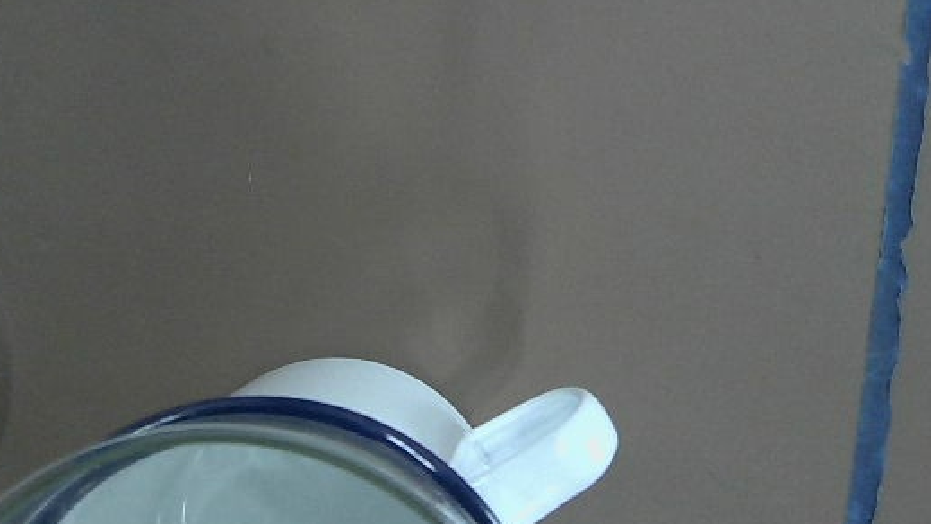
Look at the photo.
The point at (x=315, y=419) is 8.0 cm above the table.
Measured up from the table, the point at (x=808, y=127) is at 0.0 cm.
